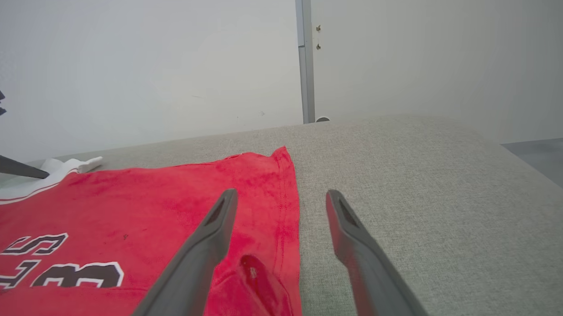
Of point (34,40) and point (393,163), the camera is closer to point (393,163).
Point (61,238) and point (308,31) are 0.569 metres apart.
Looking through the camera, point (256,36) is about 0.474 metres away.
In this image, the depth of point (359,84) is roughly 0.638 metres.
